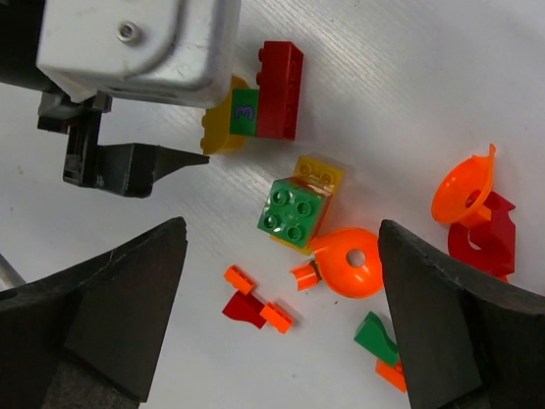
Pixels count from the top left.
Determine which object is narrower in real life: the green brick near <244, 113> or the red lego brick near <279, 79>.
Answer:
green brick
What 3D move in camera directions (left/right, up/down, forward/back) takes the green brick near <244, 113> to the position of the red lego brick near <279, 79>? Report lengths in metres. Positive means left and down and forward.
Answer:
(-0.024, -0.021, -0.008)
